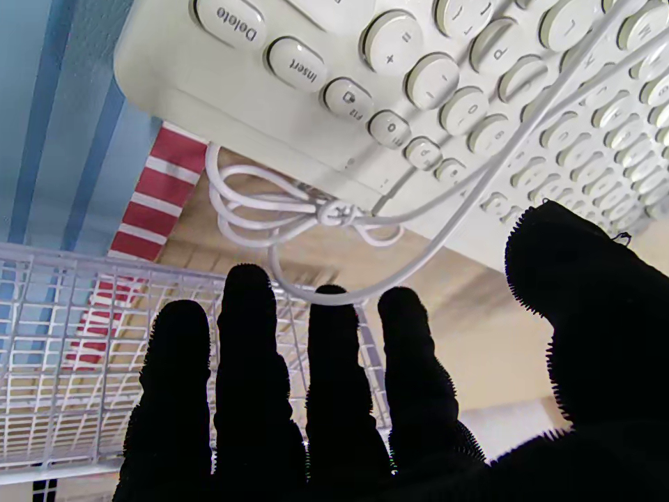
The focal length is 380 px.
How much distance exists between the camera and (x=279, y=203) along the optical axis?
5.94 inches

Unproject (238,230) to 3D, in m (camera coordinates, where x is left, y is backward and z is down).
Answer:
(0.041, -0.170, -0.009)

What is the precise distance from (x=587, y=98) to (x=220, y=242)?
169 mm

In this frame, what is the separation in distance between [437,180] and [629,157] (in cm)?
10.3

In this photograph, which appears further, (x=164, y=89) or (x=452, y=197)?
(x=452, y=197)

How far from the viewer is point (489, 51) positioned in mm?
109

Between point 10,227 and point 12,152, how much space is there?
40mm

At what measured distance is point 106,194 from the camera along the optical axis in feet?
0.526

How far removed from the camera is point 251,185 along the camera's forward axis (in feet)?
0.482

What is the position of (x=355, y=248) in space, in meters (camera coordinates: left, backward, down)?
(-0.013, -0.226, -0.001)

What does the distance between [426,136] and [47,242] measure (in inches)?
6.48

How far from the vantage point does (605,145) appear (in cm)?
15.9

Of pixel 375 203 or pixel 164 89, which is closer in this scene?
pixel 164 89

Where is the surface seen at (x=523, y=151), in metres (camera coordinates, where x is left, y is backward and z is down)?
(-0.075, -0.146, -0.040)

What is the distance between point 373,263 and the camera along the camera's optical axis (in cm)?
24.2

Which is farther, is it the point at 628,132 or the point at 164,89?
the point at 628,132

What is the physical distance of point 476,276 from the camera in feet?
0.951

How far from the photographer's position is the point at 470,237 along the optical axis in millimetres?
185

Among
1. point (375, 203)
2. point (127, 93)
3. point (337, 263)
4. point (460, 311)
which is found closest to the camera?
point (127, 93)

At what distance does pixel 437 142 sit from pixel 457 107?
0.015 m

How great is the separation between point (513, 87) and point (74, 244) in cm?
18.8

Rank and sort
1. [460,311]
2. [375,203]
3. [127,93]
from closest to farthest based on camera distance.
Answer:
[127,93] → [375,203] → [460,311]

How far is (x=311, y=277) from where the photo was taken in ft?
0.784
